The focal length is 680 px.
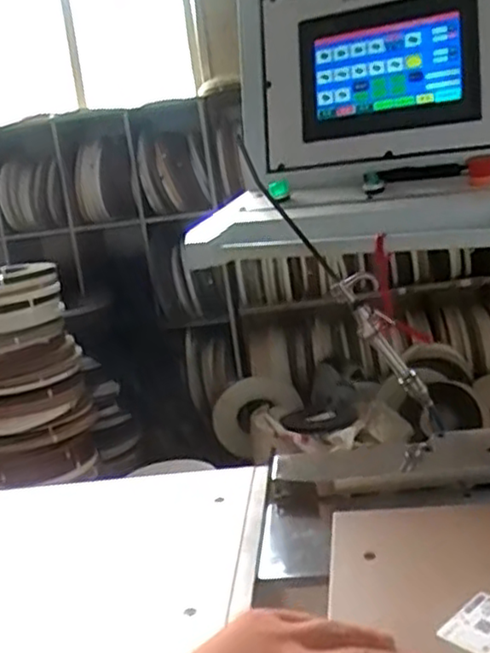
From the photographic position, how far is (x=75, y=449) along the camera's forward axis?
2572 mm

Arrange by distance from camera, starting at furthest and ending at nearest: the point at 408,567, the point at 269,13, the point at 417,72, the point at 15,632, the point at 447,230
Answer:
the point at 269,13 → the point at 417,72 → the point at 15,632 → the point at 447,230 → the point at 408,567

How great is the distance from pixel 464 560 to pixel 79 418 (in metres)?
2.203

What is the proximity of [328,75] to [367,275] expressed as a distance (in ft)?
1.360

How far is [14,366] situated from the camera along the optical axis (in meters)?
2.456

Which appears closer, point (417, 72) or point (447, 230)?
point (447, 230)

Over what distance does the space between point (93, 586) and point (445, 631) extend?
1.722 ft

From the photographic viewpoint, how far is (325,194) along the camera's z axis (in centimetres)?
99.0

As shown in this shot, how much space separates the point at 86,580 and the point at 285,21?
89.2 centimetres

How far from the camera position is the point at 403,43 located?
0.996 meters

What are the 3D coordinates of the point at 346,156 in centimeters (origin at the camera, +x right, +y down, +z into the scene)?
(15.9, -26.7, 105.5)

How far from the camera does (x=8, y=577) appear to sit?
89.6 cm

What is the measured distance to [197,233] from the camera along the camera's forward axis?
0.976 metres

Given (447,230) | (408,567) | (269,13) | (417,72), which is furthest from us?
(269,13)

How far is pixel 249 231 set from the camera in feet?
3.107

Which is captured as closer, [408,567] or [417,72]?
[408,567]

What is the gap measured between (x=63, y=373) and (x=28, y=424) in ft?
0.703

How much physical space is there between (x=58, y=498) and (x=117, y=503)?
7.5 centimetres

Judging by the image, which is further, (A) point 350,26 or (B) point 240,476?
(A) point 350,26

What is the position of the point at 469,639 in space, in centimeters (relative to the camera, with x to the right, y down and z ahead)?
(15.5, 21.6, 48.1)

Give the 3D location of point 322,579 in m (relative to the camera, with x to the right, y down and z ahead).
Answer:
(0.066, 0.215, 0.594)

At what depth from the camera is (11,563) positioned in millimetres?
892

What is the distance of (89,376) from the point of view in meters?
2.801
